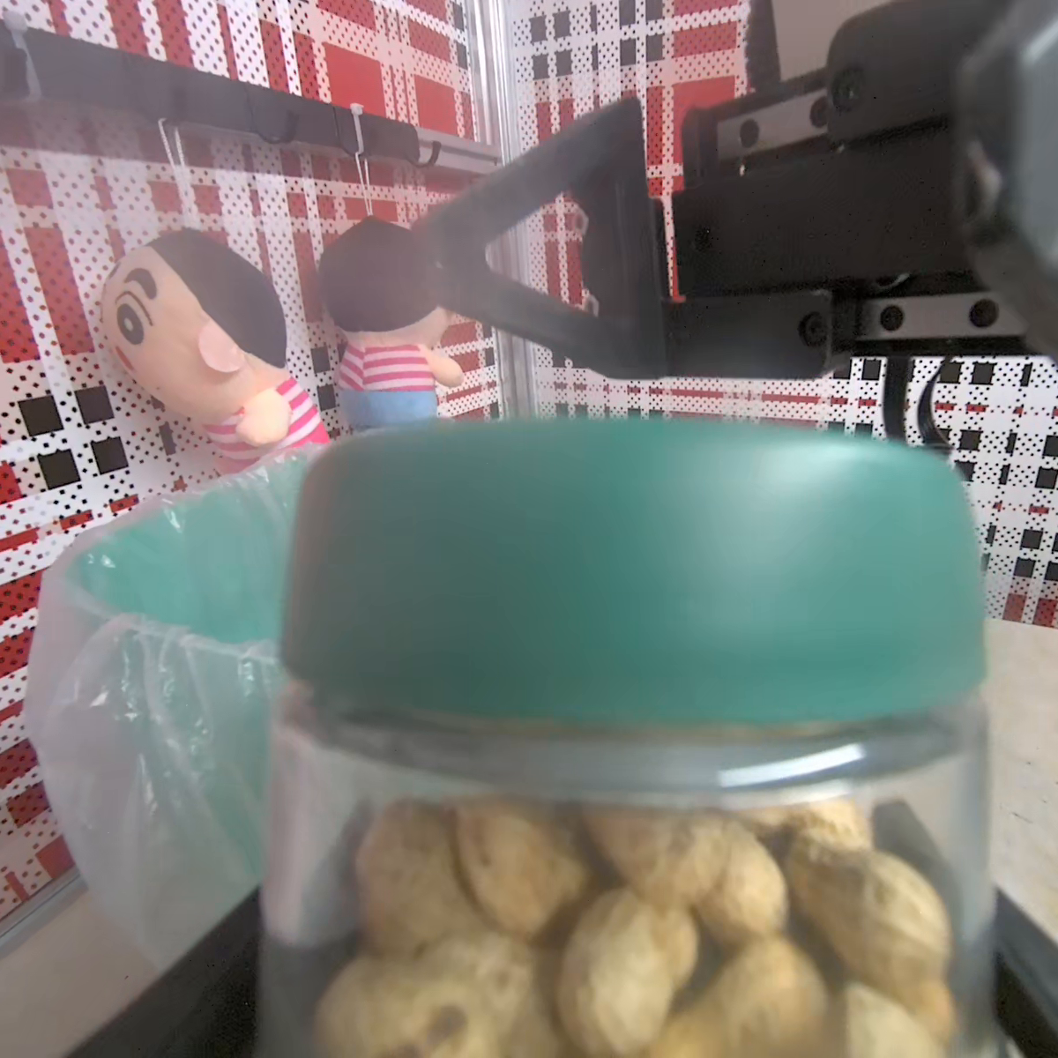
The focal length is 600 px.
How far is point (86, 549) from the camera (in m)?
0.210
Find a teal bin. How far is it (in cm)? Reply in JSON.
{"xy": [154, 670], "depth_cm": 16.0}
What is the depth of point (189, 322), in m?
0.352
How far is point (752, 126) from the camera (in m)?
0.153
